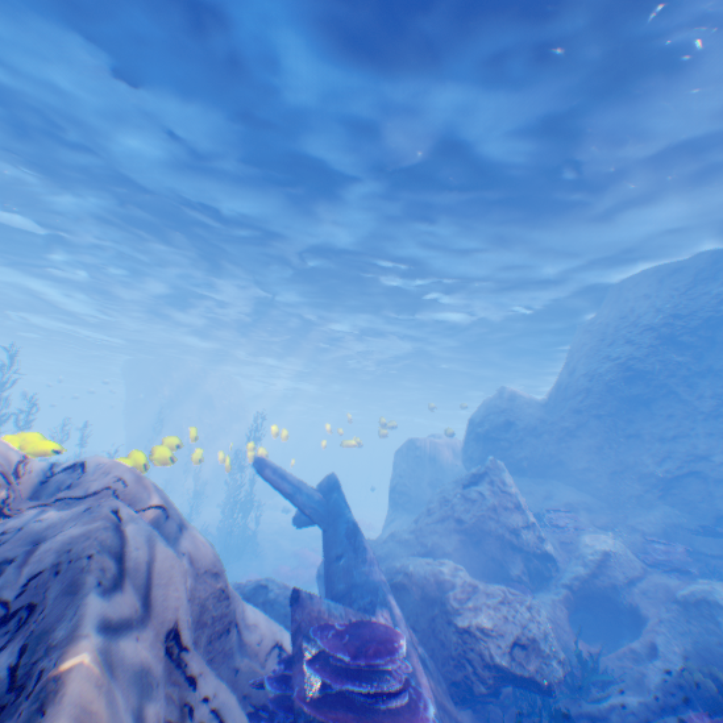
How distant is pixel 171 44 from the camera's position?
8.94m

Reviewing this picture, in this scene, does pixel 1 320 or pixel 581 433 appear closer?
pixel 581 433

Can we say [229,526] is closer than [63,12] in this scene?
No

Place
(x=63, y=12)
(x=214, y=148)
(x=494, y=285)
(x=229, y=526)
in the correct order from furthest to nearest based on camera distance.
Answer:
(x=229, y=526) > (x=494, y=285) > (x=214, y=148) > (x=63, y=12)

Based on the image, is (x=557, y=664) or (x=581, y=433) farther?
(x=581, y=433)

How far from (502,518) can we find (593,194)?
31.5 ft

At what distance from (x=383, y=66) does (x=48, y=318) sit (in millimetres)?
31729

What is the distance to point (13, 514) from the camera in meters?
5.12

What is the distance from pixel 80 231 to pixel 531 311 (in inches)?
802

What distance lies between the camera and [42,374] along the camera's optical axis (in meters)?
57.5

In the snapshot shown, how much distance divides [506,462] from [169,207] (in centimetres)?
1596

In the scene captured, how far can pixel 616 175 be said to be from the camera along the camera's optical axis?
11.2 m

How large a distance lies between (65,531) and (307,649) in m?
3.31

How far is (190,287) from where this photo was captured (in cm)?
2219

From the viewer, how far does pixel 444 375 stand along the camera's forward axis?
115 ft

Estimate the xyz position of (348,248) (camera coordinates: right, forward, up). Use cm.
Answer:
(-50, 1649, 448)

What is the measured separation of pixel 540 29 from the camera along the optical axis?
7796 millimetres

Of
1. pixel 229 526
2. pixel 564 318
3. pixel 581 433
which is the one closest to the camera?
pixel 581 433

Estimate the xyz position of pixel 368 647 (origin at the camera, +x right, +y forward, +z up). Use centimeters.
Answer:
(9, 523, -347)

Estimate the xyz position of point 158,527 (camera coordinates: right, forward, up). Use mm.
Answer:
(-2647, 5628, -2162)

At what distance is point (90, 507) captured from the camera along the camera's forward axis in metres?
4.42

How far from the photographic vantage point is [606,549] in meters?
11.2

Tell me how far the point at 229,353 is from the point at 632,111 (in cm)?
3146
